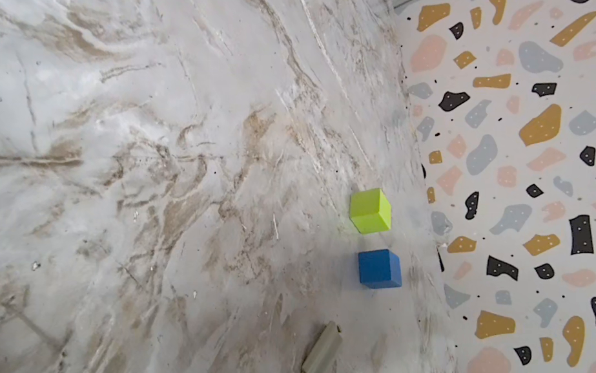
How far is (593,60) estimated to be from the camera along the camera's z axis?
2.591 feet

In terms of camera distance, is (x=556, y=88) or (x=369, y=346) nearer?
(x=369, y=346)

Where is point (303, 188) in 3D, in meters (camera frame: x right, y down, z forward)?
(0.000, 0.003, 0.400)

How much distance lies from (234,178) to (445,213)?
604 millimetres

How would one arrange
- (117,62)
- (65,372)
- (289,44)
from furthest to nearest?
(289,44), (117,62), (65,372)

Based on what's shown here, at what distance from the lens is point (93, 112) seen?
20.6cm

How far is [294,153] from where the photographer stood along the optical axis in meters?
0.401

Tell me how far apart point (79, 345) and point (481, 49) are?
0.819 metres

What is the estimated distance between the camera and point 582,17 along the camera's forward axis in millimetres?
799

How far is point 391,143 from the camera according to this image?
2.201ft

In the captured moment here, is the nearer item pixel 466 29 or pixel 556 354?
pixel 556 354

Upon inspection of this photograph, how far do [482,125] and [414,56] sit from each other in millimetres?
163

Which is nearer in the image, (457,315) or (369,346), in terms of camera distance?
(369,346)

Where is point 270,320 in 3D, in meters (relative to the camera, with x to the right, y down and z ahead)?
(-0.021, 0.090, 0.313)

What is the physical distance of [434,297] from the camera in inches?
27.64

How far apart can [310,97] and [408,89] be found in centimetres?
40.8

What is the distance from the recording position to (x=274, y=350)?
0.309 metres

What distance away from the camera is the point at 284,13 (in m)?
0.442

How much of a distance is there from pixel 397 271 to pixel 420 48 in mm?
525

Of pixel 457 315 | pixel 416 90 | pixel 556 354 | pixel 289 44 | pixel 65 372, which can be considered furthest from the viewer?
pixel 416 90

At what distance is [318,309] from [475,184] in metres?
0.526

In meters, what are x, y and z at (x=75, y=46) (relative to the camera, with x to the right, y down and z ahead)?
(-0.112, -0.067, 0.203)

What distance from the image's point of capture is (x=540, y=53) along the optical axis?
81.5cm
